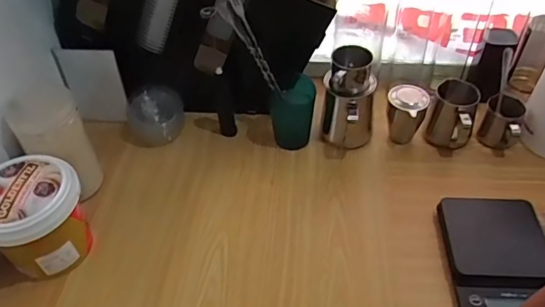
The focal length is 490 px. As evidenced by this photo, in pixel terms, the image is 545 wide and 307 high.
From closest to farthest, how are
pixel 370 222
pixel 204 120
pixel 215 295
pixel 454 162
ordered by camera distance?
pixel 215 295, pixel 370 222, pixel 454 162, pixel 204 120

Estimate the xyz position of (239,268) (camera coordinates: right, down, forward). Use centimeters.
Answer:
(-4.5, 15.6, 66.4)

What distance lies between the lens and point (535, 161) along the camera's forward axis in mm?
772

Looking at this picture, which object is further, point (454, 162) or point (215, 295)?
point (454, 162)

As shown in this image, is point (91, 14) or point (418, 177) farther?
point (91, 14)

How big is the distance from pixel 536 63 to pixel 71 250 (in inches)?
32.07

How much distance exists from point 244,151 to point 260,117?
0.264 ft

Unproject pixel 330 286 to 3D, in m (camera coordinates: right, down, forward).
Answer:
(0.076, 0.175, 0.644)

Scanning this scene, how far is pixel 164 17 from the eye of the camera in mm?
774

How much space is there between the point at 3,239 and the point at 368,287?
1.486 ft

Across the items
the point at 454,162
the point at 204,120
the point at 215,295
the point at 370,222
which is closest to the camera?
the point at 215,295

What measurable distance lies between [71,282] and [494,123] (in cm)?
67.3

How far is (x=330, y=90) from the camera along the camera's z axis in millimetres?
742

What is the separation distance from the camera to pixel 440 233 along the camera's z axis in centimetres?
69.5

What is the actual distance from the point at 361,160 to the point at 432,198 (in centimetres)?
13.1

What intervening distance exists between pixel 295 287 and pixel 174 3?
461 millimetres

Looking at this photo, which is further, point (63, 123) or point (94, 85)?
point (94, 85)

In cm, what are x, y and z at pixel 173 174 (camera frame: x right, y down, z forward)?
(-16.2, 3.4, 79.8)

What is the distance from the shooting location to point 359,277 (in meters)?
0.653

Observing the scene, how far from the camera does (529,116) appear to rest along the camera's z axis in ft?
2.506

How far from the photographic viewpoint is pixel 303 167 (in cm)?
78.9

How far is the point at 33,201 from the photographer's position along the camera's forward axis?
597mm

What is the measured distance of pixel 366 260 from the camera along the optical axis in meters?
0.671
